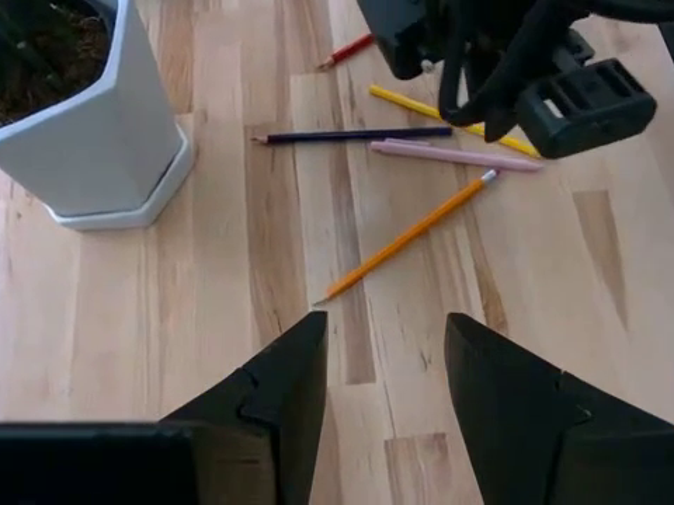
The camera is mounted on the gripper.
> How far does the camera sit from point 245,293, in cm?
35.9 cm.
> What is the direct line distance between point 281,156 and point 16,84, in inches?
7.5 in.
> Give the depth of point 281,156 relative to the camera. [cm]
39.8 cm.
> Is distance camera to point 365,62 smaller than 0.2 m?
No.
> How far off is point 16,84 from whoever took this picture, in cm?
26.8 cm.
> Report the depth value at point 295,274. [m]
0.363 m.
